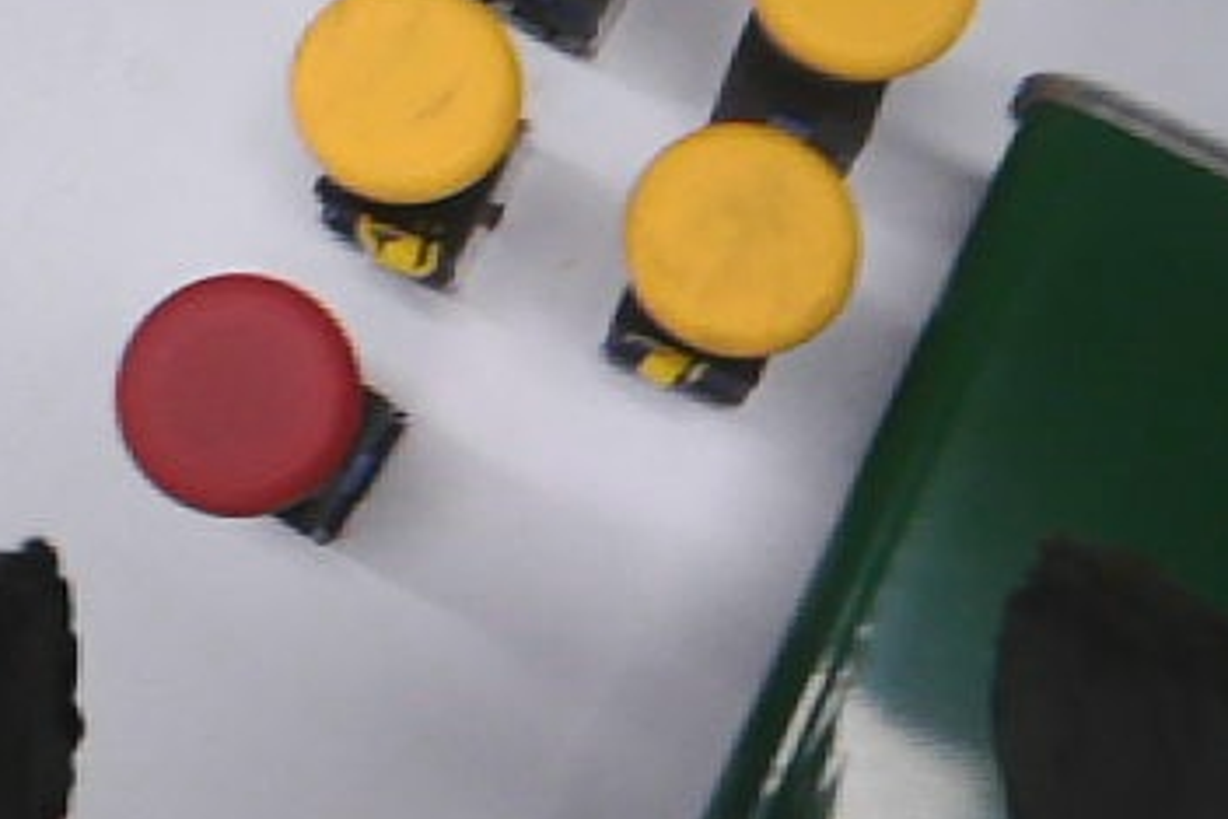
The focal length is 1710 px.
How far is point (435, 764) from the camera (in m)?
0.33
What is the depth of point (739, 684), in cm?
33.2
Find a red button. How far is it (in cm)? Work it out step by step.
Location: (236, 386)
Edge pixels: (153, 311), (324, 482)
Span in pixels = sqrt((324 - 153)^2 + (482 - 311)^2) = 242 px
True span: about 3.8 cm
Depth = focal length * true span / span in pixels = 1710 * 3.8 / 242 = 26.9 cm
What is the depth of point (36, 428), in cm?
33.9
